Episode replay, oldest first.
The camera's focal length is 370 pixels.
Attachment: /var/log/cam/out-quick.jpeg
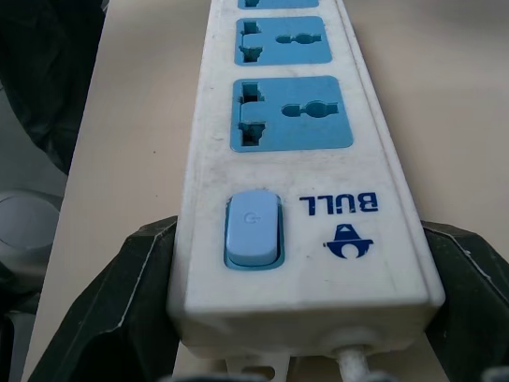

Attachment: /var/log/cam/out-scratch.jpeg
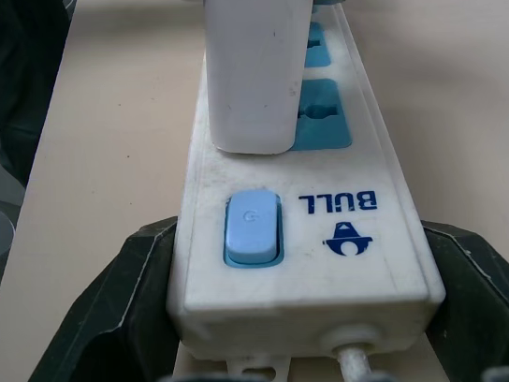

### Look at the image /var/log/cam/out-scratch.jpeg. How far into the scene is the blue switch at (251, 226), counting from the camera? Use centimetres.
8.0cm.

